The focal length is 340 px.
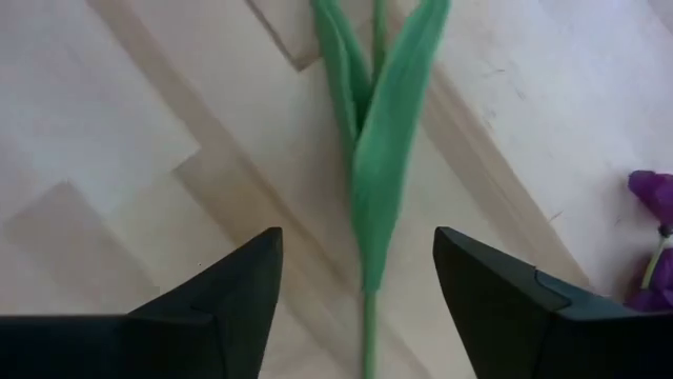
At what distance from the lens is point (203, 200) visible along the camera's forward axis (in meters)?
0.123

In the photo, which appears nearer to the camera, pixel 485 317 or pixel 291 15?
pixel 485 317

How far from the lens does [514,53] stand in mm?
127

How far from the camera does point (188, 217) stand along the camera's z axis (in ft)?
0.403

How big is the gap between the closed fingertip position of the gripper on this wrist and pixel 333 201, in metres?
0.023

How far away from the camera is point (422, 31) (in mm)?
108

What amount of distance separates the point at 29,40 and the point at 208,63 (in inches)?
2.42

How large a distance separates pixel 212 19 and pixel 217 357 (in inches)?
4.36

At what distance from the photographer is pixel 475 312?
83 millimetres

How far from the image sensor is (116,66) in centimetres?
11.9

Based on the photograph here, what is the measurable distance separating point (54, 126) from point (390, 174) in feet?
0.389

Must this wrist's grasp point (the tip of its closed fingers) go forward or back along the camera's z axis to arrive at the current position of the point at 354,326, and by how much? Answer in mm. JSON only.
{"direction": "forward", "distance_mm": 19}

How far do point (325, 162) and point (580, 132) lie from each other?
3.88 inches

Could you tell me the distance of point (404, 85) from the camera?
0.108 metres

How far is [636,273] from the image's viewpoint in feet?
0.436

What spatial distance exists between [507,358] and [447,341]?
0.063 metres

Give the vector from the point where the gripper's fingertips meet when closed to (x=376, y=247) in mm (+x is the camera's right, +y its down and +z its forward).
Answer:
(4, 3, 8)

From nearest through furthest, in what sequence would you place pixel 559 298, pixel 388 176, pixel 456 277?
pixel 559 298 → pixel 456 277 → pixel 388 176

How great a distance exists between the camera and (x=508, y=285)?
2.77 inches

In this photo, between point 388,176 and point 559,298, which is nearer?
point 559,298

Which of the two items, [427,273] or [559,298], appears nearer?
[559,298]

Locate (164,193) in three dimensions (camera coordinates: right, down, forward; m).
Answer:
(-0.061, 0.003, 0.122)

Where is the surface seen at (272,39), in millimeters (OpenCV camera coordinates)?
(-22, -52, 122)

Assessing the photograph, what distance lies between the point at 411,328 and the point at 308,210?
0.197 ft

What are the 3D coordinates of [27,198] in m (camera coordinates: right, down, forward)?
(-0.109, 0.005, 0.120)

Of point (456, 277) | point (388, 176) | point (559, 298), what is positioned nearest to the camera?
point (559, 298)

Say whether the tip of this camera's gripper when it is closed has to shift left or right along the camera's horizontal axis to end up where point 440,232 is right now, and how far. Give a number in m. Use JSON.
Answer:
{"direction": "right", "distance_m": 0.021}
